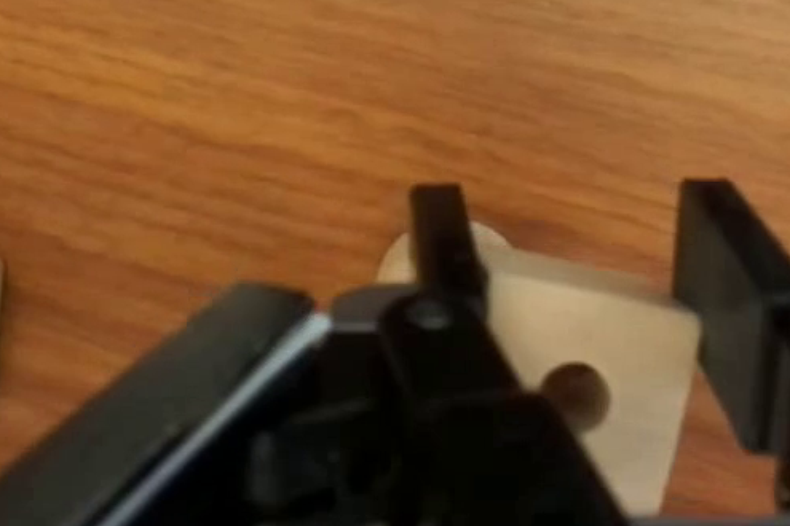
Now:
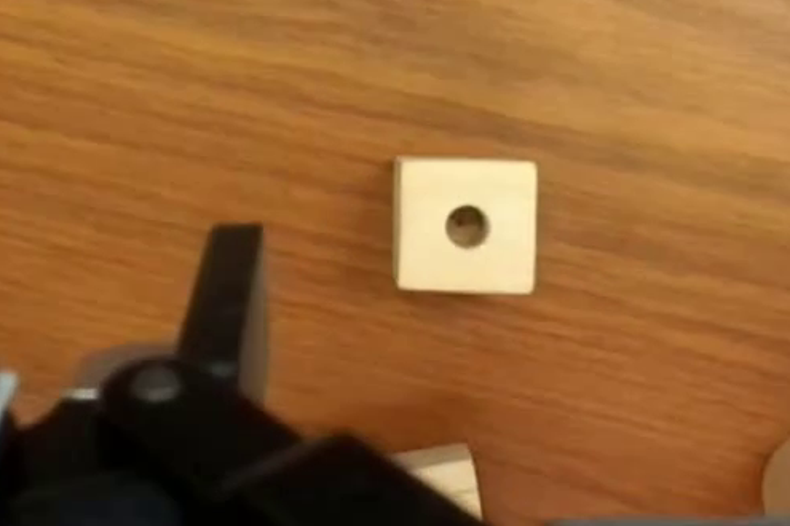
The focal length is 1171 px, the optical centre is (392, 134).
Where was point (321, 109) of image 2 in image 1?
out of view
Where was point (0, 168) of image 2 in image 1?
out of view
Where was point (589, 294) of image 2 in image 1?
out of view
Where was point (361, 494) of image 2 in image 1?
on the gripper
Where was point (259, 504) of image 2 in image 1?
on the gripper
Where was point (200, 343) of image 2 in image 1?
on the gripper
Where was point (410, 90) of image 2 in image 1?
out of view
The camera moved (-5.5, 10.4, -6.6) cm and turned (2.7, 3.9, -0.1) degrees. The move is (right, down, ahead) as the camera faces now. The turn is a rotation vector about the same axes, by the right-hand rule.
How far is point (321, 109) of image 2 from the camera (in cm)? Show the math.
Match in image 1: out of view, so can't triangulate
Estimated depth: about 28.7 cm
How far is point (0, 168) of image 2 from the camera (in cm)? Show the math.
Match in image 1: out of view, so can't triangulate
Estimated depth: about 28.6 cm
